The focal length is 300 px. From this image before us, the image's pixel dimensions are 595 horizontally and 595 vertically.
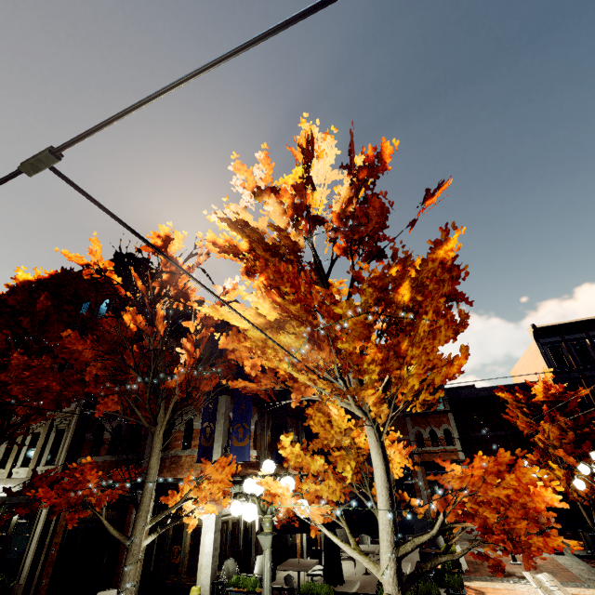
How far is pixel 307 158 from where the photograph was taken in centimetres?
600

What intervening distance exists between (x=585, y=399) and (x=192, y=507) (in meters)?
28.3

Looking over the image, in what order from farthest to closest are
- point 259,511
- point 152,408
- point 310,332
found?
point 152,408, point 259,511, point 310,332

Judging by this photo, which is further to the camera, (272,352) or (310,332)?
(272,352)

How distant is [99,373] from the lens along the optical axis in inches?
273

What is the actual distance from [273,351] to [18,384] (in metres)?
8.20

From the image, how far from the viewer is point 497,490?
12.2 ft

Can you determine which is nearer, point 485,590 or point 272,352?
point 272,352

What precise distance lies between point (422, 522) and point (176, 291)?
34.8 ft

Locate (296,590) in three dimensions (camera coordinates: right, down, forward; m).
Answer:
(-0.03, 7.25, 7.36)

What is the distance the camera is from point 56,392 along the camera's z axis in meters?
6.76

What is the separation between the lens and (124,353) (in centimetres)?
721

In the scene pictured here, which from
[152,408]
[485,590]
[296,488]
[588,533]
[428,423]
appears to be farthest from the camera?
[428,423]

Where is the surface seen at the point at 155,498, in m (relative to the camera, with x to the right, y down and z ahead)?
(-4.86, 6.90, 10.20)

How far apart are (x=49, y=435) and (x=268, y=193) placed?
15028 mm

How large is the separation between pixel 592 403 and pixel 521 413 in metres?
11.0

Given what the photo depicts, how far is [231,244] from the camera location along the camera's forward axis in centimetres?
533

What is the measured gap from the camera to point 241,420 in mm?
10172

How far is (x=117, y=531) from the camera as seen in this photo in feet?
20.7

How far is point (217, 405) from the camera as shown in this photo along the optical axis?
33.9 ft

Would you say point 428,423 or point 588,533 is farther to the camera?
point 428,423

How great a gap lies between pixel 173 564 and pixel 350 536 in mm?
14371

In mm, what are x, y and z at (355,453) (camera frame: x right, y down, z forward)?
(1092, 2926, 5590)
